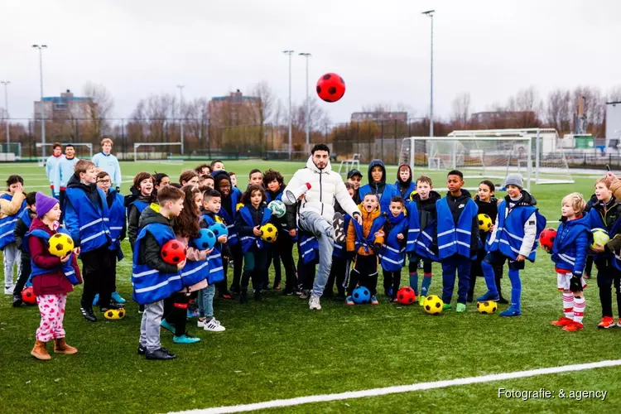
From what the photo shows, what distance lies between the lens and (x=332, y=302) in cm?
855

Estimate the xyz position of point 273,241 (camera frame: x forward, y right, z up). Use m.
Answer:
(8.30, -0.48, -0.45)

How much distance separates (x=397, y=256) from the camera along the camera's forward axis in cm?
834

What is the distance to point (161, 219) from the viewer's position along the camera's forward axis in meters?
6.04

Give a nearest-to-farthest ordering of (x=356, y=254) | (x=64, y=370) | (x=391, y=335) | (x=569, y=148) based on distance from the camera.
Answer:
1. (x=64, y=370)
2. (x=391, y=335)
3. (x=356, y=254)
4. (x=569, y=148)

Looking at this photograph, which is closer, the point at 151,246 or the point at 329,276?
the point at 151,246

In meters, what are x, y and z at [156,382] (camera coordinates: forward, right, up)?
(5.52, -1.33, -1.52)

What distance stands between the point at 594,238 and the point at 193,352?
173 inches

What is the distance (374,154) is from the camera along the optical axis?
6200 centimetres

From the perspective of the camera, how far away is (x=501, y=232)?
7.86 metres

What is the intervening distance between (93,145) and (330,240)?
65158 millimetres

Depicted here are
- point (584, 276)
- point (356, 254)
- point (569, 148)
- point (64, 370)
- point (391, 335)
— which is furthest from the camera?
point (569, 148)

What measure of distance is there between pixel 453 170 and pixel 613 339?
273 cm

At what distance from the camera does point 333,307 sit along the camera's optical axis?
8281 millimetres

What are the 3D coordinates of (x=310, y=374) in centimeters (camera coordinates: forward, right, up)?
(573, 0, -150)

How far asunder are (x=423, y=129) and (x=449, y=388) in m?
59.2

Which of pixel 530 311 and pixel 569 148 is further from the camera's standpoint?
pixel 569 148

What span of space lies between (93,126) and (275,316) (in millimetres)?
69122

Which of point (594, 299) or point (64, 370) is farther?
point (594, 299)

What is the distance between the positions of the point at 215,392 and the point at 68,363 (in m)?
1.71

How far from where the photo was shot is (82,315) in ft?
25.8

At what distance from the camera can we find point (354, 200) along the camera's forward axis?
936 centimetres

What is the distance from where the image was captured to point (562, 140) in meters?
57.8
